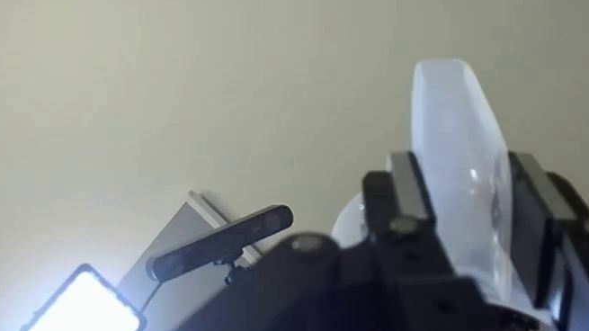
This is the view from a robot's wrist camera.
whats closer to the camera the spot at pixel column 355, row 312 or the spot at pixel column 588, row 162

The spot at pixel column 355, row 312, I think.

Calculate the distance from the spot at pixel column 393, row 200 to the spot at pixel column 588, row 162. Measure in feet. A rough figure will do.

approx 5 feet

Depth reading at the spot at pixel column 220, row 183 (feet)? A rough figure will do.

6 feet from the camera.

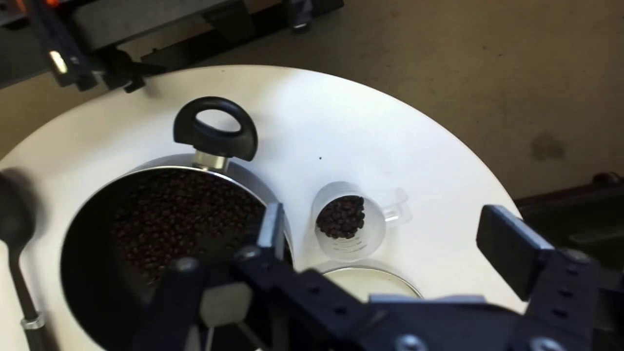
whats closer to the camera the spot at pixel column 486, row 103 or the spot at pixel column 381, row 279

The spot at pixel column 381, row 279, I think.

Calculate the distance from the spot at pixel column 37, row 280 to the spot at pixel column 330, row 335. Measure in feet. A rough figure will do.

approx 2 feet

